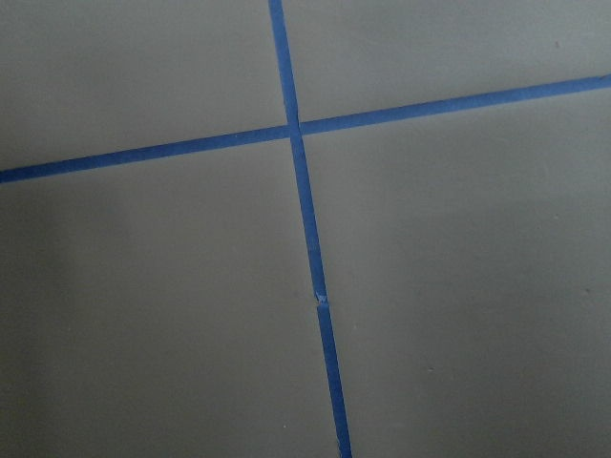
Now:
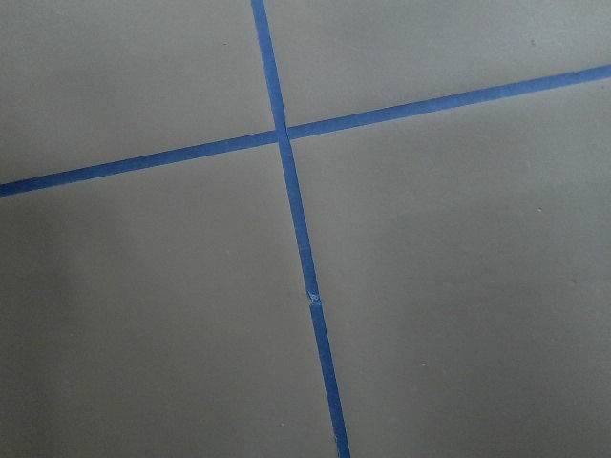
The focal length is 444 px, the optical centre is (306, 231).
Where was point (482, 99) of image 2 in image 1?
[502, 101]
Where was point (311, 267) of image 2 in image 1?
[320, 268]
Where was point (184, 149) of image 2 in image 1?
[192, 141]
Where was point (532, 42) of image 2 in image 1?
[556, 43]
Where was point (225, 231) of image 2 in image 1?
[232, 228]
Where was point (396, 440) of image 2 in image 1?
[400, 445]
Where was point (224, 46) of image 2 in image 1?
[237, 34]
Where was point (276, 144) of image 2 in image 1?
[287, 139]
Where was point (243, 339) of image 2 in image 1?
[247, 339]
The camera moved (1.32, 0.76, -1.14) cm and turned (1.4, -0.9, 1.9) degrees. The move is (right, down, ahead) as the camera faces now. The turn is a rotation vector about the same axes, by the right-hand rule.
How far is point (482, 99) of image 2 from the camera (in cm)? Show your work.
In image 1: (502, 101)
Lens distortion: small
With the camera's turn undone = (502, 101) rotated by (-1.4, 0.9, -1.9) degrees = (505, 105)
Disparity in x = 505 - 482 = 23 px
Pixels from centre = 505 - 306 = 199 px
Depth = (focal length · move right - pixels from centre · move ahead) / disparity = (444 · 1.32 - 199 · (-1.14)) / 23 = (586.08 - (-226.86)) / 23 = 812.94 / 23 = 35.3 cm
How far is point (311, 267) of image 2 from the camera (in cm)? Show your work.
In image 1: (320, 268)
Lens distortion: small
With the camera's turn undone = (320, 268) rotated by (-1.4, 0.9, -1.9) degrees = (328, 278)
Disparity in x = 328 - 311 = 17 px
Pixels from centre = 328 - 306 = 22 px
Depth = (focal length · move right - pixels from centre · move ahead) / disparity = (444 · 1.32 - 22 · (-1.14)) / 17 = (586.08 - (-25.08)) / 17 = 611.16 / 17 = 36.0 cm
